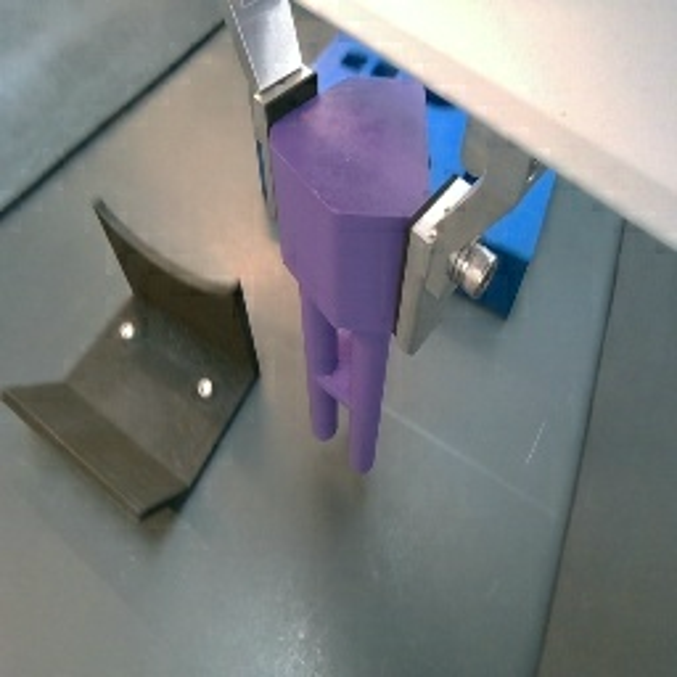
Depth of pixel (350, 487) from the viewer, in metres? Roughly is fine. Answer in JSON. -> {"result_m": 0.26}
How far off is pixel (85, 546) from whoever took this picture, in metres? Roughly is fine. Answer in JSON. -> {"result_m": 0.25}
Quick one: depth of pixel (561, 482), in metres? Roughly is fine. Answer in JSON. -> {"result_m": 0.26}
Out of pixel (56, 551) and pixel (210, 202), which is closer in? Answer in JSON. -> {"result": "pixel (56, 551)"}
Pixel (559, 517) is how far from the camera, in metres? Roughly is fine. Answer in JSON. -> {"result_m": 0.25}
